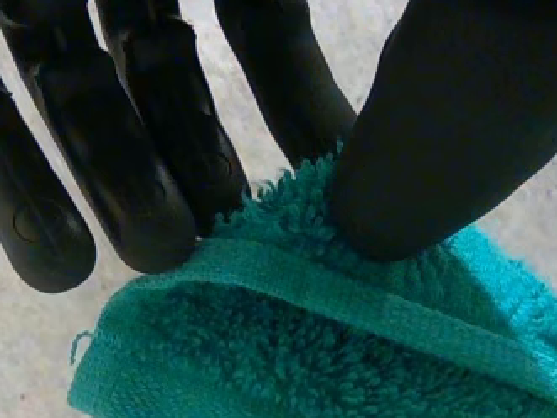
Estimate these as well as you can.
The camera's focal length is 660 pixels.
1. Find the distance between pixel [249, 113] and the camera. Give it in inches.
About 32.2 in
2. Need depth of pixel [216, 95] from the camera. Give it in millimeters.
About 808 mm
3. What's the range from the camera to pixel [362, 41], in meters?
About 0.914 m
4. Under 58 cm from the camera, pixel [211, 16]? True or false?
False
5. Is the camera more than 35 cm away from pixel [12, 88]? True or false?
True
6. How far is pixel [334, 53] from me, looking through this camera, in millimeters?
About 891 mm
